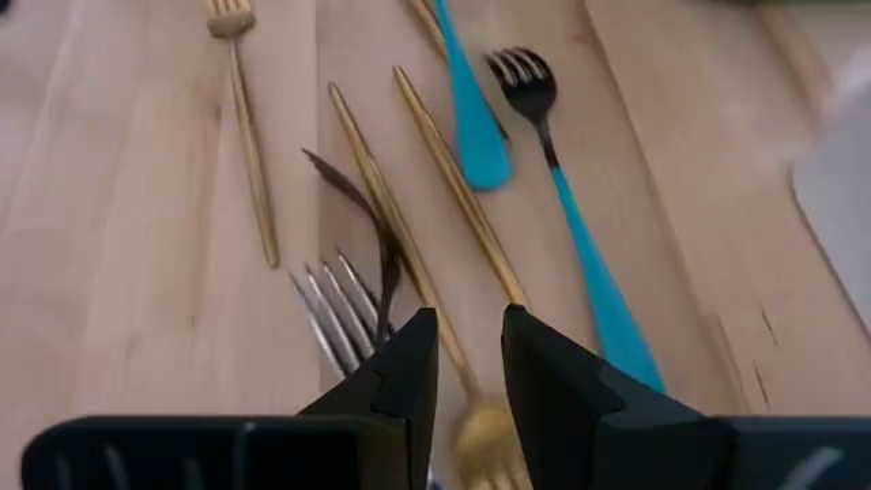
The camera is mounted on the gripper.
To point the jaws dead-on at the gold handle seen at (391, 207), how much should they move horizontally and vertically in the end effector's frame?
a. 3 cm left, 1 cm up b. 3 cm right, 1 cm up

a

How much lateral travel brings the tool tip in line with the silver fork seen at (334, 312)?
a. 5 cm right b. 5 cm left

b

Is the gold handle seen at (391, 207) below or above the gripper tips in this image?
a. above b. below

a

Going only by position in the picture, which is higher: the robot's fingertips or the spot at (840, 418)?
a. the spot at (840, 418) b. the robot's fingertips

b

